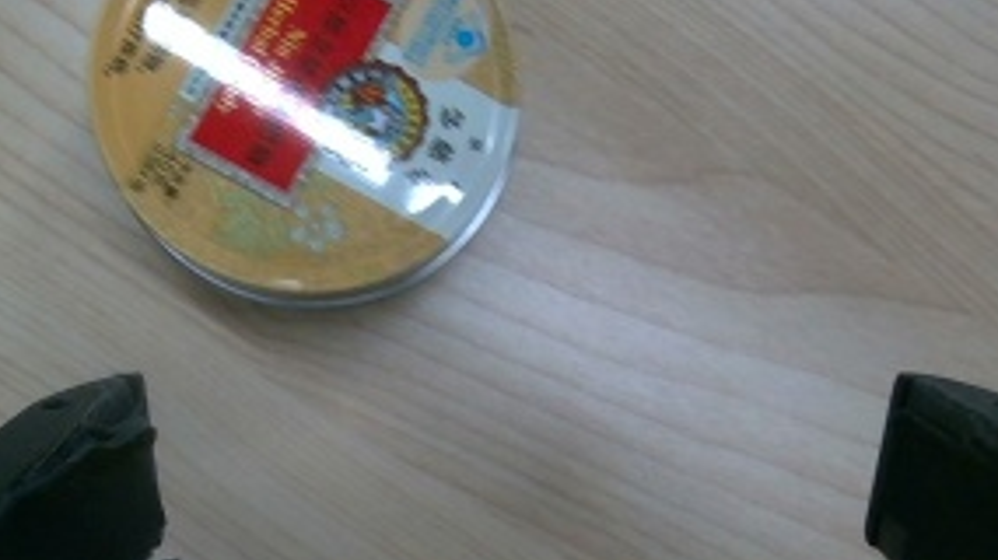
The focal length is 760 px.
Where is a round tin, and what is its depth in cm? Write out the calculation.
Pixel: (306, 106)
Endpoints: (96, 124), (516, 124)
Apparent size = 516 - 96 = 420 px
True size ≈ 6.6 cm
Depth = focal length * true size / apparent size = 760 * 6.6 / 420 = 11.9 cm
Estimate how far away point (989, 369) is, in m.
0.155
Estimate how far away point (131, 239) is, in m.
0.139
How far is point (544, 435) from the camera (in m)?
0.144
